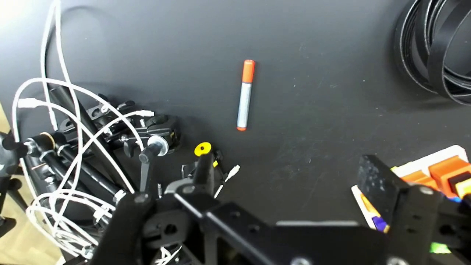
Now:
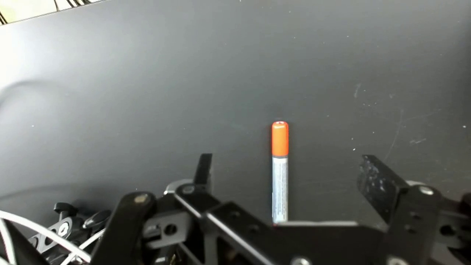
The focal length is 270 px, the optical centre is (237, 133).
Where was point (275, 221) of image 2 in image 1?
[238, 126]
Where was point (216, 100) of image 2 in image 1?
[210, 39]
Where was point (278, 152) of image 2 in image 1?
[246, 79]
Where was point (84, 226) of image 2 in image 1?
[118, 108]
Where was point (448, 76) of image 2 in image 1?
[359, 45]
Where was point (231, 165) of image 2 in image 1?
[214, 85]
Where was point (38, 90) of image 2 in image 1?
[91, 14]
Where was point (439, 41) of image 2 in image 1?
[356, 21]
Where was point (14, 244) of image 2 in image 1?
[80, 107]
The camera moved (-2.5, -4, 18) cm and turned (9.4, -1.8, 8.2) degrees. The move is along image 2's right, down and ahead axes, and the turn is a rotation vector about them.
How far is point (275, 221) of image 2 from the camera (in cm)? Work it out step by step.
Same point in image 1: (238, 126)
Lens distortion: small
With the camera's turn undone = (238, 126) rotated by (-9.4, 1.8, -8.2) degrees = (249, 170)
Parallax in y = 170 - 221 = -51 px
Pixels from centre = 170 - 133 = 37 px
Depth = (focal length * move down - pixels from centre * move ahead) / parallax = (270 * (-4) - 37 * 18) / (-51) = (-1080 - 666) / (-51) = -1746 / (-51) = 34.2 cm
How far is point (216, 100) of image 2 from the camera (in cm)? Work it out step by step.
Same point in image 1: (210, 39)
Lens distortion: small
With the camera's turn undone = (210, 39) rotated by (-9.4, 1.8, -8.2) degrees = (210, 90)
Parallax in y = 90 - 100 = -10 px
Pixels from centre = 90 - 133 = -43 px
Depth = (focal length * move down - pixels from centre * move ahead) / parallax = (270 * (-4) - (-43) * 18) / (-10) = (-1080 - (-774)) / (-10) = -306 / (-10) = 30.6 cm
